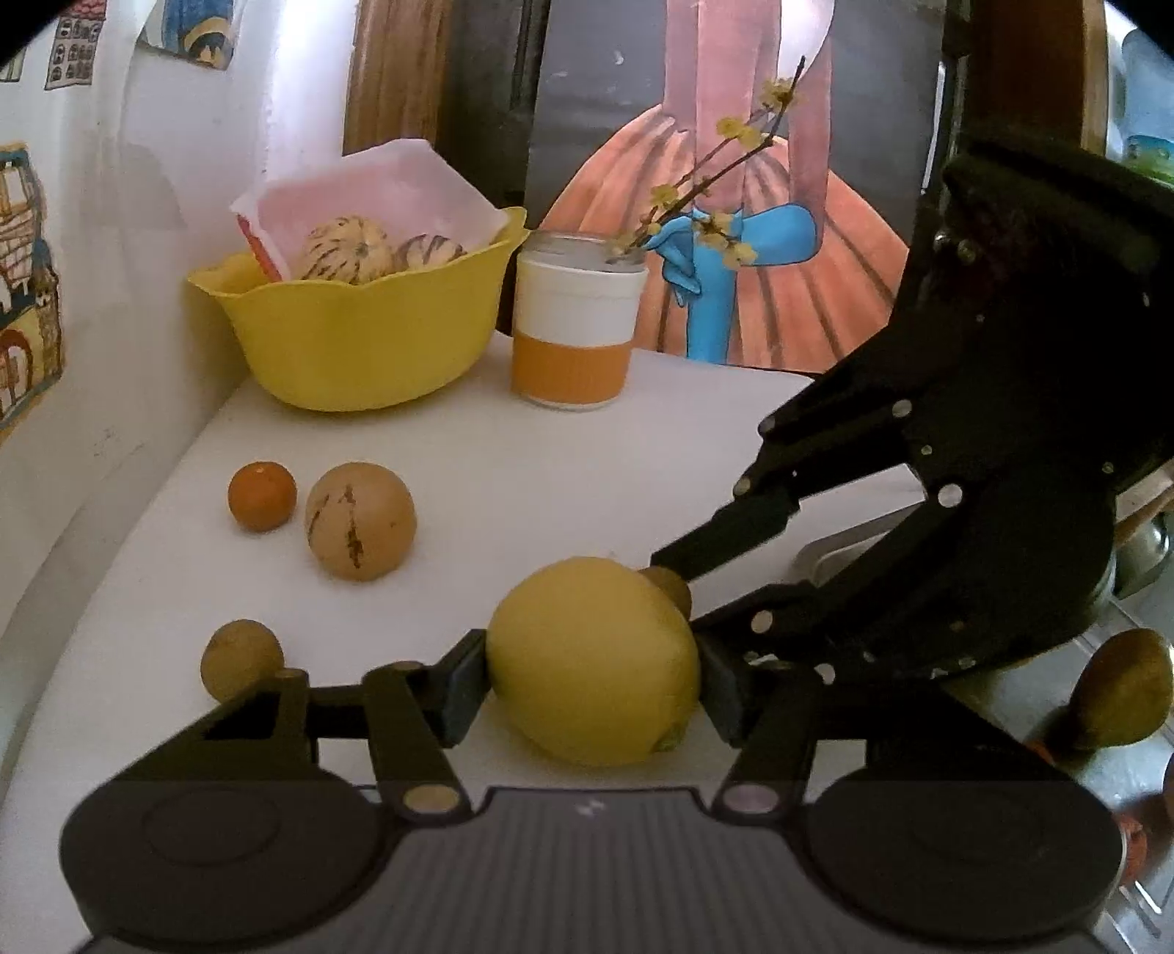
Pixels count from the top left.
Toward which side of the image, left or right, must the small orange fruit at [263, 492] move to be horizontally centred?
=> right
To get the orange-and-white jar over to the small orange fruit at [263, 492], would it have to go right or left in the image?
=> left
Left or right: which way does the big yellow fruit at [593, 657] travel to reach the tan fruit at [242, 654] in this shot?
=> left
